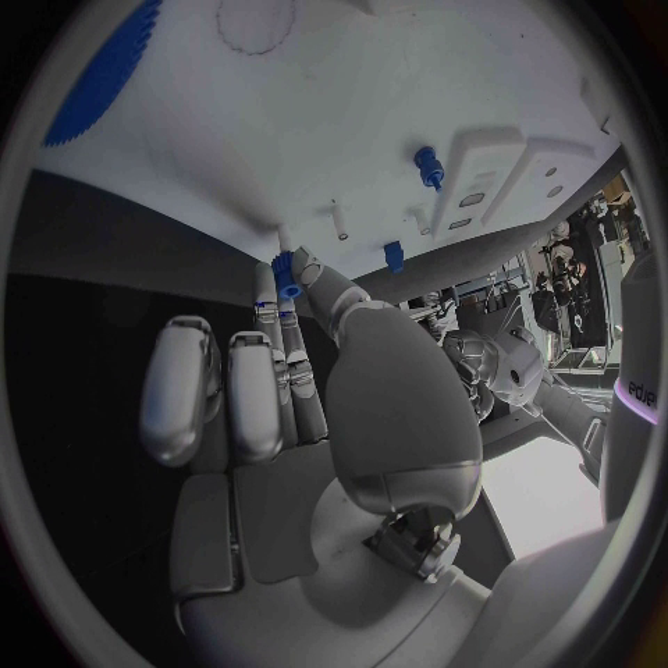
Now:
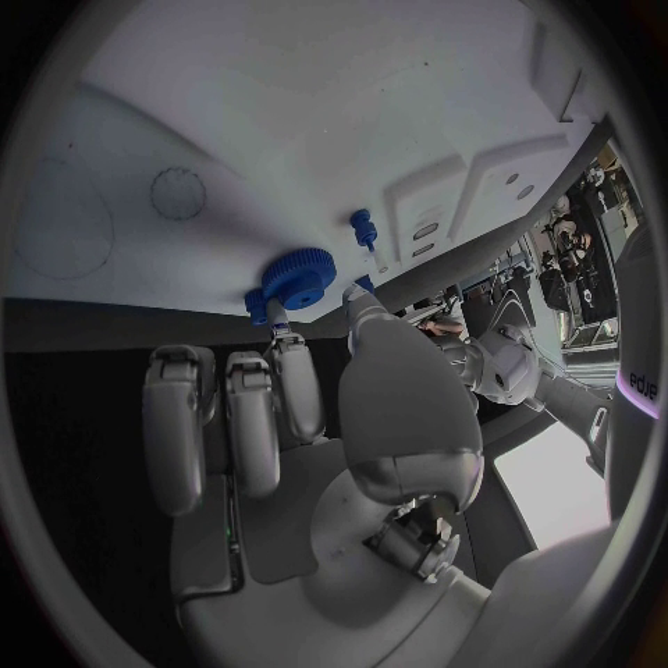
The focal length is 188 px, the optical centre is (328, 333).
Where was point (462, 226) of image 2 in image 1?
[499, 208]
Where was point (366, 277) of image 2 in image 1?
[396, 244]
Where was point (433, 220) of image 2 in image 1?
[483, 189]
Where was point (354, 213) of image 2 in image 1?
[421, 148]
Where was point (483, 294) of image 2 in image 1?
[478, 302]
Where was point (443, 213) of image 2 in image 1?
[492, 184]
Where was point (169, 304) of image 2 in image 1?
[171, 210]
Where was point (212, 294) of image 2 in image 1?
[231, 209]
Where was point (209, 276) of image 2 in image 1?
[237, 173]
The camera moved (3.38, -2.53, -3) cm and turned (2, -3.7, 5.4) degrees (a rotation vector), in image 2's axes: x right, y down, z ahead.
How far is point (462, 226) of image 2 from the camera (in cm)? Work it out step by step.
Same point in image 1: (499, 208)
Lens distortion: too large to triangulate
Depth ~ 15.1 cm
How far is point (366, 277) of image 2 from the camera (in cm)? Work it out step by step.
Same point in image 1: (396, 244)
Lens distortion: too large to triangulate
Depth ~ 21.1 cm
